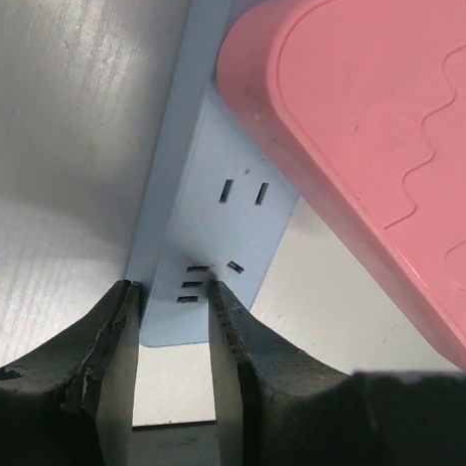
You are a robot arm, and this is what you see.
Measured left/right from the fingertips, the power strip located at (218, 199) sits 0.6 in to the right.
The approach-axis offset between the TCP and the power strip located at (218, 199) is 0.5 in.
